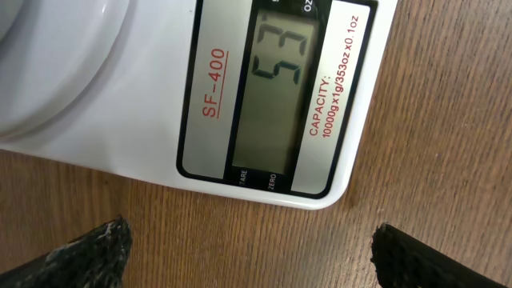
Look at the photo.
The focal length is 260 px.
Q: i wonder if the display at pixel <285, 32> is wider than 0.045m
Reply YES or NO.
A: NO
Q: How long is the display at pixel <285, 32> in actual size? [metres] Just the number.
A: 0.052
